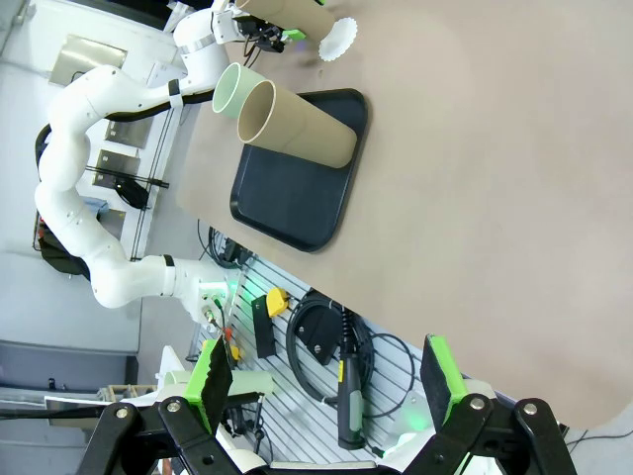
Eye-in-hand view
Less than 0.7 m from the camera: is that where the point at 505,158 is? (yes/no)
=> Yes.
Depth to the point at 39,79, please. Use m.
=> ~2.716 m.
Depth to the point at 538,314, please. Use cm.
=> ~29.7 cm.
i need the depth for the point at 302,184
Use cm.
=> ~58.8 cm.
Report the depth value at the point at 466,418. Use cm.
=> ~8.5 cm.
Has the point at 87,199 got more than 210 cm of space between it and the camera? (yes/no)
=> Yes.
